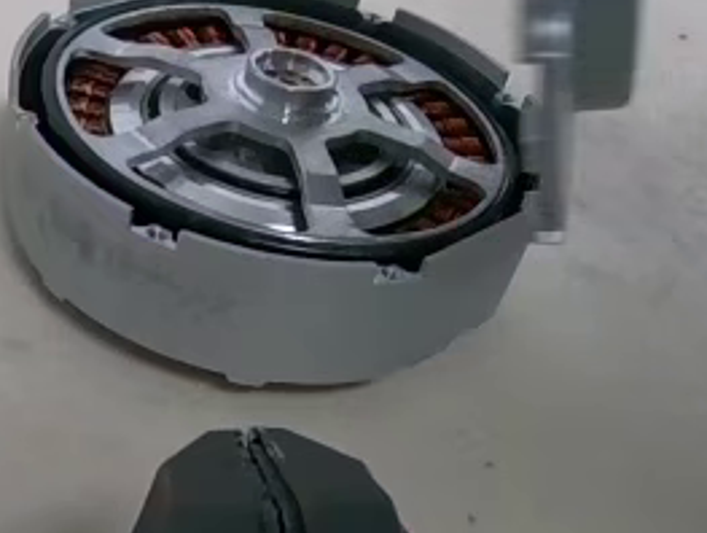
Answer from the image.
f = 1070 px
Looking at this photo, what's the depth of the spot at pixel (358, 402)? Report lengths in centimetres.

Around 16.6 centimeters.

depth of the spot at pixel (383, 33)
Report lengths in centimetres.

It's about 21.1 centimeters away.

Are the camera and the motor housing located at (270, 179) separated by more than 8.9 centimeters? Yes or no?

Yes

